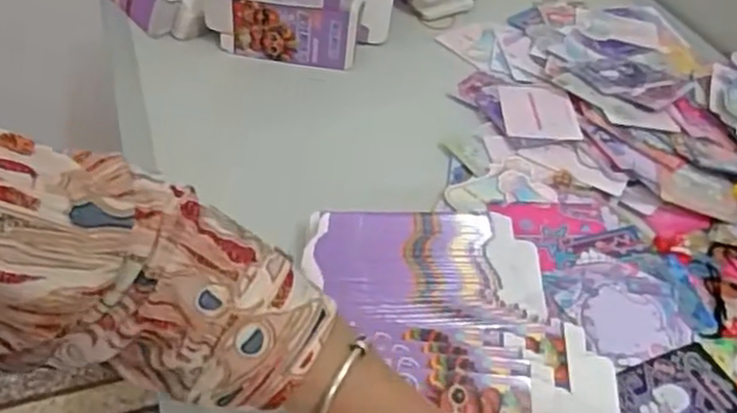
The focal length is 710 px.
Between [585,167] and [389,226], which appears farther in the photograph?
[585,167]

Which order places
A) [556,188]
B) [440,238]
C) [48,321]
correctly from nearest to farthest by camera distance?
[48,321] → [440,238] → [556,188]

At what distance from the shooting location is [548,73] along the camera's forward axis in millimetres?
709

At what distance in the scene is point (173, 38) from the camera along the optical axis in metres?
0.70

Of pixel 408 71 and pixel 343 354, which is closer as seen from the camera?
pixel 343 354

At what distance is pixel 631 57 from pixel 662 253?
275 mm

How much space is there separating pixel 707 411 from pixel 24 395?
98.5cm

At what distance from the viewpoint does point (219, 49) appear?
0.70 m

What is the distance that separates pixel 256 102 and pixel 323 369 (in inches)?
17.51

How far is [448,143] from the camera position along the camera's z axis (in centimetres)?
61.3

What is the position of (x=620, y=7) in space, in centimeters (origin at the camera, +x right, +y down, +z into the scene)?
(29.3, -23.4, 84.5)

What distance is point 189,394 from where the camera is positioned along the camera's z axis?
1.212 feet

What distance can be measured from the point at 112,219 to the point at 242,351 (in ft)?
0.28

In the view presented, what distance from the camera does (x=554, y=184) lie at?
0.59 m

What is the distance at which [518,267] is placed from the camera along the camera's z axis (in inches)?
19.03

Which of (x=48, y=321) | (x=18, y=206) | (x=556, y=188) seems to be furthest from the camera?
(x=556, y=188)

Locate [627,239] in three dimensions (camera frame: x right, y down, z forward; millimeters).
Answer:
(194, 24, 560)

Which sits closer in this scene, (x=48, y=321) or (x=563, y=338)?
(x=48, y=321)

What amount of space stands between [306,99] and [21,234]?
0.46 meters

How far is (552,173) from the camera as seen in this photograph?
1.979 feet

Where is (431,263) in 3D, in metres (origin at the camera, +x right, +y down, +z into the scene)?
(0.040, 0.036, 0.466)

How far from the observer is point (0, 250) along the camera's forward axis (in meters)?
0.26

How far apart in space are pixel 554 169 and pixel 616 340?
16.3cm
